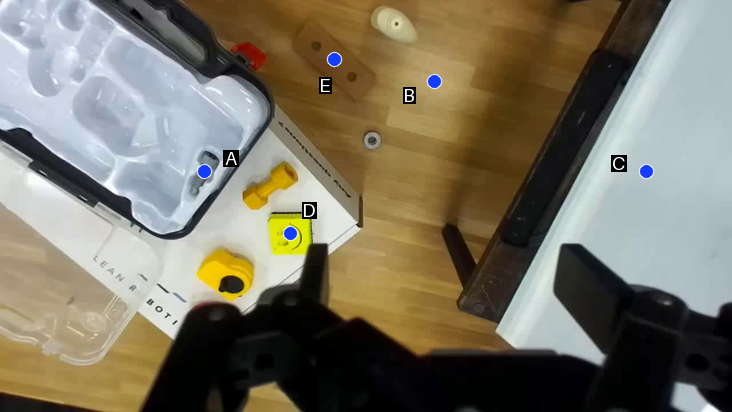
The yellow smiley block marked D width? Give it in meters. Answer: around 0.053 m
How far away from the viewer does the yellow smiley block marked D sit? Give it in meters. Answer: around 0.524 m
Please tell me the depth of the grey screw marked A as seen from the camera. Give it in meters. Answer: around 0.481 m
